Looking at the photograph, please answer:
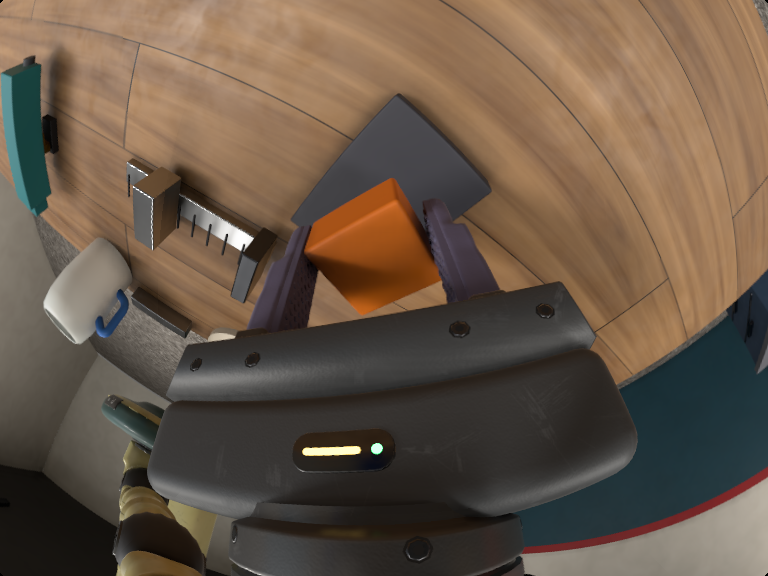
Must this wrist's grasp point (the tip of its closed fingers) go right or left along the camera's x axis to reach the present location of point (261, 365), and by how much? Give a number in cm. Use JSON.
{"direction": "left", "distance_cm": 2.2}

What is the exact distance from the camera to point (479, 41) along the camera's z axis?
0.457 feet

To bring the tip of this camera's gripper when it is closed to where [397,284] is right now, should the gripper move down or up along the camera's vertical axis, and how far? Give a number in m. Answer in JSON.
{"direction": "down", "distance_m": 0.030}

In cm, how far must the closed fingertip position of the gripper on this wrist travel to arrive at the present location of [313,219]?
10.6

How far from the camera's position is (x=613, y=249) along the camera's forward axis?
230mm

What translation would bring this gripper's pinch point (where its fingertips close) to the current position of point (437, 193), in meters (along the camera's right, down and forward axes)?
(0.048, -0.039, 0.057)

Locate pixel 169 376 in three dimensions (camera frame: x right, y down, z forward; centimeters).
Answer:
(-320.4, 132.2, 332.9)

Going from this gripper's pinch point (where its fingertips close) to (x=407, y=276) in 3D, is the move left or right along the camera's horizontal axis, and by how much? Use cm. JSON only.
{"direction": "right", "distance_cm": 1.9}

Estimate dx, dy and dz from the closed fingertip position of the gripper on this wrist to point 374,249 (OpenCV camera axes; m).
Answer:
(0.003, 0.015, -0.022)

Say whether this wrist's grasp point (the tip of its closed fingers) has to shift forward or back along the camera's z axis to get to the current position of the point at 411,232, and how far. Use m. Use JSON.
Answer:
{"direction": "back", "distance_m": 0.027}

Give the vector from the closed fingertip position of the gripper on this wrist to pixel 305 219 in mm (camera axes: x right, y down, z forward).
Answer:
(-60, -27, 89)

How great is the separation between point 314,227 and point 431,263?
6.2 centimetres

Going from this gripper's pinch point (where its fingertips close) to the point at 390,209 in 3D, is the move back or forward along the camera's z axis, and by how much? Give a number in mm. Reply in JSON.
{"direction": "back", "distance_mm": 34}

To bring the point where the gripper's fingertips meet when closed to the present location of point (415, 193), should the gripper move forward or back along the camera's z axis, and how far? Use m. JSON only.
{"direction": "forward", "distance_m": 0.060}

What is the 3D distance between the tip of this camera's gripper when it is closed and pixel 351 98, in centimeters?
11.6

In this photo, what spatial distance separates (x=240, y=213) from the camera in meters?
0.266

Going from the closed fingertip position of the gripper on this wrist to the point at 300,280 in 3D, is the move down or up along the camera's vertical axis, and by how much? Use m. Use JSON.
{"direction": "down", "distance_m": 0.028}

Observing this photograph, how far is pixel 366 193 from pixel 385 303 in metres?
0.057

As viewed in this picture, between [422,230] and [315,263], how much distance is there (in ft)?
0.179

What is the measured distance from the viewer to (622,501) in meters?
1.333
